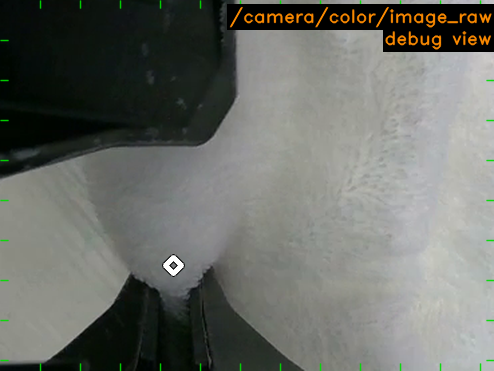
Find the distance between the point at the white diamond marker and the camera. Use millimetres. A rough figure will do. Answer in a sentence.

By my estimate, the point at the white diamond marker is 128 mm from the camera.

